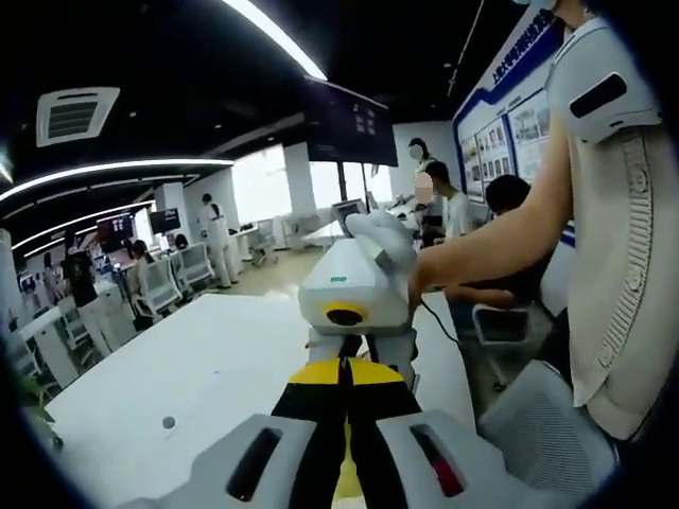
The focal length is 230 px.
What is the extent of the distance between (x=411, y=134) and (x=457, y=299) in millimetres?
4279

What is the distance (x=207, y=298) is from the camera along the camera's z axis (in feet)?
3.310

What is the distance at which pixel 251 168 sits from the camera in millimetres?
5106

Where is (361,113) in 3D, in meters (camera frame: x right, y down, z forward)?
(0.079, -0.627, 0.861)

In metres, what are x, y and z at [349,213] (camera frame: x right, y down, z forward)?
(0.026, -0.180, 0.981)

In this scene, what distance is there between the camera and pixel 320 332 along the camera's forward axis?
0.173m

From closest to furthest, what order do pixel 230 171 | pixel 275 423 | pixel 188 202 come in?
pixel 275 423, pixel 230 171, pixel 188 202

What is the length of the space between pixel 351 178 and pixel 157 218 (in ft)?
12.848

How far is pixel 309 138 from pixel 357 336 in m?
0.695

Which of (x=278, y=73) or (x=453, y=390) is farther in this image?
(x=278, y=73)

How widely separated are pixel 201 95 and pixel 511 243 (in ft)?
11.221

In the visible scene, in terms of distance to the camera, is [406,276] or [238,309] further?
[238,309]

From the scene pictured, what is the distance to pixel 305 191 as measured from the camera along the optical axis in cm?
502.6

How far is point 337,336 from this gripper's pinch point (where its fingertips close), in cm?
5.0

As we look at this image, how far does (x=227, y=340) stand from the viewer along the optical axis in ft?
2.031

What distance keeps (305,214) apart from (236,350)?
4.757 m

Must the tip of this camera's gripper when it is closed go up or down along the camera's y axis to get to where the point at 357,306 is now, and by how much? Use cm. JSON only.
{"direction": "up", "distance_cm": 2.0}

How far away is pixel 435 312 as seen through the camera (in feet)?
2.078

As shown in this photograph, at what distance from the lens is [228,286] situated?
3.407 meters

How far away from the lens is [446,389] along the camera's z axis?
34.9cm

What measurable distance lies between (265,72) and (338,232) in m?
2.275

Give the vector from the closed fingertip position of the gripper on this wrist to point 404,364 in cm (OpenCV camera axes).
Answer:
(4.7, 2.9, 2.1)

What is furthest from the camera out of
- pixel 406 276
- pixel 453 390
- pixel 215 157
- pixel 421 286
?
pixel 215 157

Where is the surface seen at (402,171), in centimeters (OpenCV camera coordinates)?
(122.6, -172.9, 434.0)

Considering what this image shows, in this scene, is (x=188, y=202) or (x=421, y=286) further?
(x=188, y=202)

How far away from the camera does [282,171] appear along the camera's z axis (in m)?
4.994

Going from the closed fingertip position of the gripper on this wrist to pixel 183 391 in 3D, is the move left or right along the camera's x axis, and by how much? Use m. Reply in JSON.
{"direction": "left", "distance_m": 0.405}
